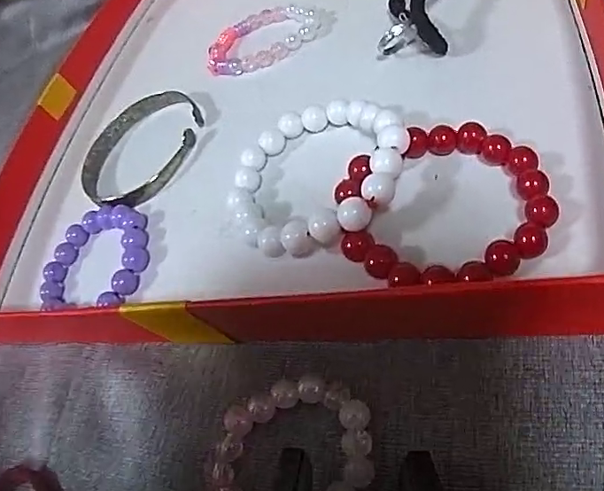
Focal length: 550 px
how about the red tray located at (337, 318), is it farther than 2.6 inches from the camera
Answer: yes
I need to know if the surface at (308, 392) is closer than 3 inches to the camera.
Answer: no
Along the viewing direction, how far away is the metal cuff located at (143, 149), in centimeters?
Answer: Estimated at 24 centimeters.
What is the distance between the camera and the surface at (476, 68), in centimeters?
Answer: Around 19 centimeters.
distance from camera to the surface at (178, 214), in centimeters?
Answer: Close to 20 centimeters.
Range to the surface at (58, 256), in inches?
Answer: 8 inches.
